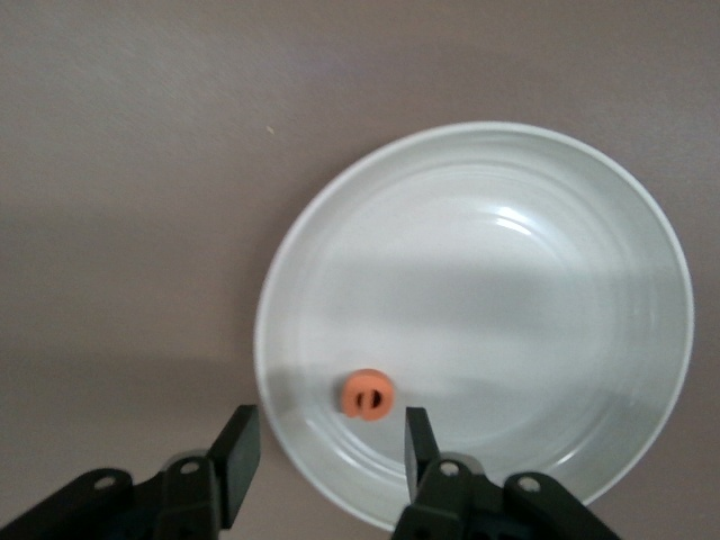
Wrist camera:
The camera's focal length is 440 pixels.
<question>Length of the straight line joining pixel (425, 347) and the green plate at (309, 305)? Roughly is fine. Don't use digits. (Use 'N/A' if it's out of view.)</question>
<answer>N/A</answer>
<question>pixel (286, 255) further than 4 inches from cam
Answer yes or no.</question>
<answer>yes</answer>
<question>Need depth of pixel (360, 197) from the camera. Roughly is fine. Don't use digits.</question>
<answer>seven inches</answer>
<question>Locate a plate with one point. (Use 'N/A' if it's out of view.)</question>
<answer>(506, 291)</answer>
